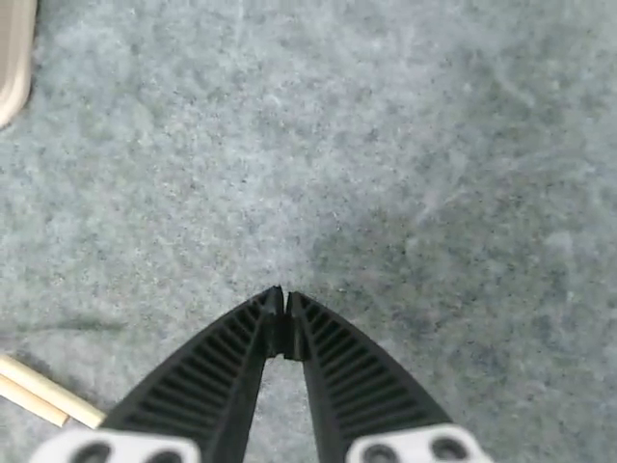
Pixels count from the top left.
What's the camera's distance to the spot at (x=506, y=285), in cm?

Roughly 14.0 cm.

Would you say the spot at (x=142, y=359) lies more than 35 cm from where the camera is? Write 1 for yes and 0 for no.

0

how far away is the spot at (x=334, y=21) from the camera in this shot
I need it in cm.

The camera is 15.5 cm from the spot at (x=334, y=21).

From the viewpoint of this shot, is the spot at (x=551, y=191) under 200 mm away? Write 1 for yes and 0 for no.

1

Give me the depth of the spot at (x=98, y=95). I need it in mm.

Its depth is about 163 mm.

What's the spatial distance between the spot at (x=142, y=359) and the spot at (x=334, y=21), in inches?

I'd say 5.4 in.

